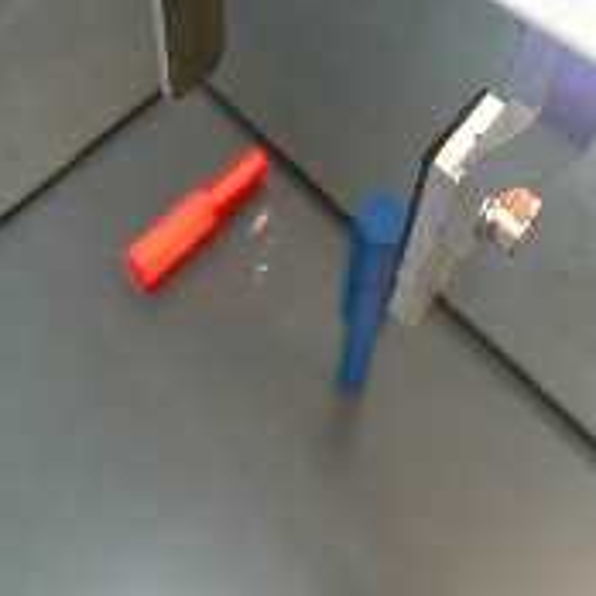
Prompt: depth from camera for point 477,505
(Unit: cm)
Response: About 27.2 cm.

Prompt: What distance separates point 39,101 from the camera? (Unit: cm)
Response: About 33.8 cm.

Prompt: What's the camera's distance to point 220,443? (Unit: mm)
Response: About 278 mm.

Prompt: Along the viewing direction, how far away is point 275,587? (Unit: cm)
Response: About 25.0 cm.

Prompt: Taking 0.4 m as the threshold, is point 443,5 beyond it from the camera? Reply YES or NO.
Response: NO.

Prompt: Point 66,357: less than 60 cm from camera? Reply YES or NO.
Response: YES.

